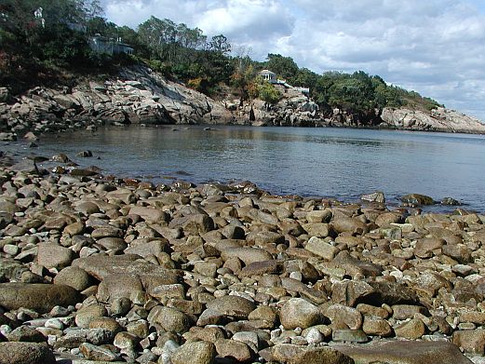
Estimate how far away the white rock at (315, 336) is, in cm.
703.9
